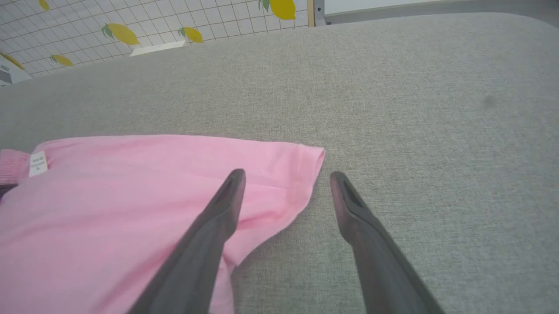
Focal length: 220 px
From the camera, how far is the lemon-printed screen @ [109, 25]?
A: 260 inches
B: 122 inches
C: 57 inches
D: 27 inches
D: 27 inches
Give the 3D distance separating pixel [516, 218] and the lemon-printed screen @ [109, 25].
A: 59 inches
B: 40 inches
B: 40 inches
4 inches — is pixel [502, 95] closer than that to the camera?
A: Yes
B: No
B: No
which is deeper pixel [502, 116] or pixel [100, 51]
A: pixel [502, 116]
B: pixel [100, 51]
B: pixel [100, 51]
Camera-to-pixel [360, 52] range?
A: 9 inches
B: 4 inches
A: 9 inches
Estimate the camera's range to pixel [239, 56].
A: 17 inches
B: 29 inches
C: 6 inches
D: 10 inches
D: 10 inches
Who is nearer to the camera, pixel [396, 271] or pixel [516, 218]?
A: pixel [516, 218]
B: pixel [396, 271]
B: pixel [396, 271]
